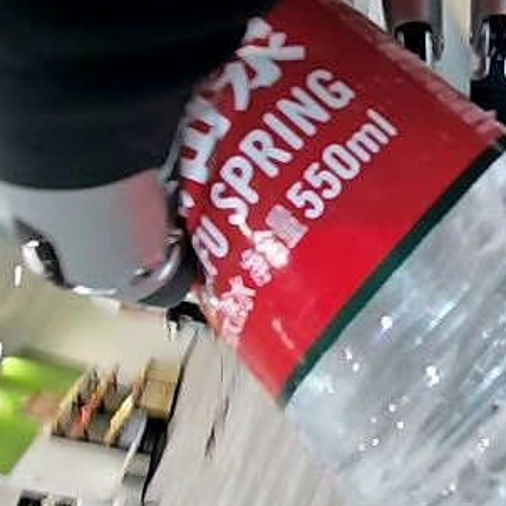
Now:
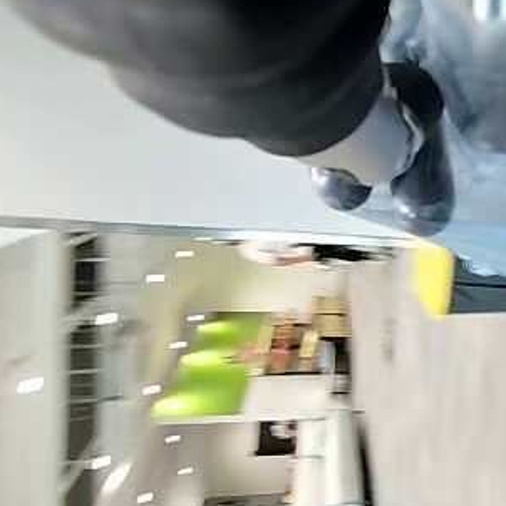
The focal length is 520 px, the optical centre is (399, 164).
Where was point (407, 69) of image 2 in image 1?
hidden
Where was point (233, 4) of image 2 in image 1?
on the gripper
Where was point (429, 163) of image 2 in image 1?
moved
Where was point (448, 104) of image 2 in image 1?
hidden
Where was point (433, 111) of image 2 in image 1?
moved
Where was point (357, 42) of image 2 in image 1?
on the gripper
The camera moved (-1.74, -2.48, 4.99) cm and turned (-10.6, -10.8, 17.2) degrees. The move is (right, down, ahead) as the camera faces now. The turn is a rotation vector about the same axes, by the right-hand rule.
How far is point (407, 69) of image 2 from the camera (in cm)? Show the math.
Same point in image 1: hidden, so can't triangulate
Depth ≈ 12.6 cm
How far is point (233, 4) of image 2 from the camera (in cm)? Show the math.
Same point in image 1: it moves with the camera, so can't triangulate
Depth ≈ 5.3 cm
